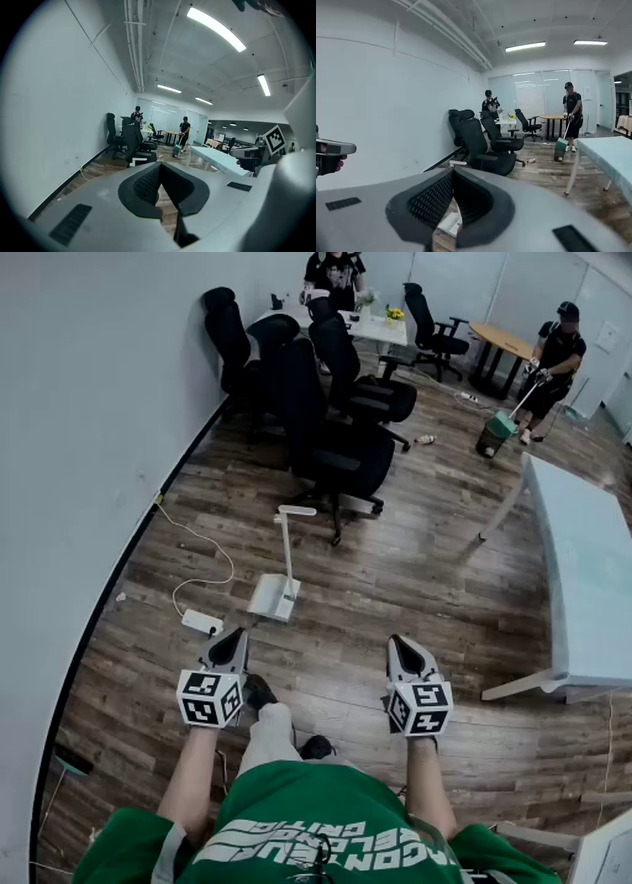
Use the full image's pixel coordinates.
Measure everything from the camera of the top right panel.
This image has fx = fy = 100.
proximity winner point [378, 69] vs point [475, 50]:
point [378, 69]
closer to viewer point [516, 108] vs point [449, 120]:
point [449, 120]
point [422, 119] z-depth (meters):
1.64
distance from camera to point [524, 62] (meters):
3.54
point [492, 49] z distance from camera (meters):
3.77
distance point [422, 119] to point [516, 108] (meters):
3.54
